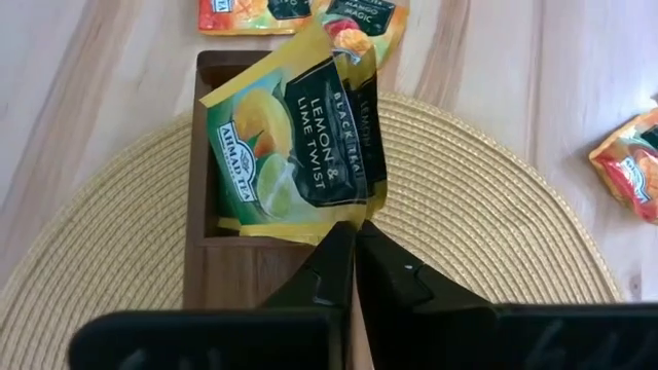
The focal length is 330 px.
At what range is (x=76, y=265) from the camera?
18.3cm

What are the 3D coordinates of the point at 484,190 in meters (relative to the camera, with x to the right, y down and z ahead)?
(0.100, 0.004, 0.211)

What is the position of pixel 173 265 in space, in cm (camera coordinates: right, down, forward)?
(-8.6, 4.6, 18.7)

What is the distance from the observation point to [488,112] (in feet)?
0.73

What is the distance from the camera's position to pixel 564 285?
0.20 metres

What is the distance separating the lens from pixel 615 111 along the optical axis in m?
0.23

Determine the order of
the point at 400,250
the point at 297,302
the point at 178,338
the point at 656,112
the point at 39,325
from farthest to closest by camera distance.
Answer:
1. the point at 656,112
2. the point at 39,325
3. the point at 400,250
4. the point at 297,302
5. the point at 178,338

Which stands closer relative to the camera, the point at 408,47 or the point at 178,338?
the point at 178,338

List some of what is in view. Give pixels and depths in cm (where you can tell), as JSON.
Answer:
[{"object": "round woven mat", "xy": [483, 207], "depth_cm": 20.9}, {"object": "green-and-yellow lemon sachet", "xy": [293, 145]}, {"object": "wooden tray", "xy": [221, 283]}, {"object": "worktop", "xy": [94, 82], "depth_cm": 20.6}, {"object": "dark label", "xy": [372, 127]}]

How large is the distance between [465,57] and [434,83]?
0.106 feet

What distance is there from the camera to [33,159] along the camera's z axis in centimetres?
19.4

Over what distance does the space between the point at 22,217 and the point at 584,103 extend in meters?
0.36

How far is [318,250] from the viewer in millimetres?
83

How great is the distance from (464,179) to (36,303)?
0.833 ft

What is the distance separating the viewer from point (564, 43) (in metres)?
0.24

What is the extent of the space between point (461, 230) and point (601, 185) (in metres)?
0.10

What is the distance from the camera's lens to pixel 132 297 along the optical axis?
7.15 inches

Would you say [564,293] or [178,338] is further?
[564,293]
